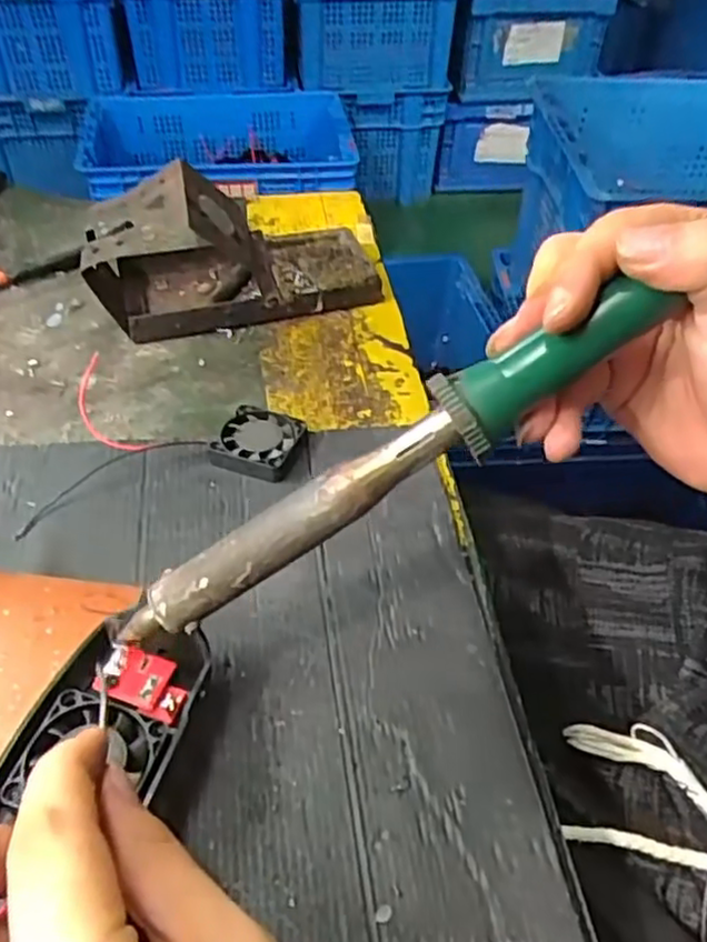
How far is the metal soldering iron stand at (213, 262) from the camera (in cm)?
46.4
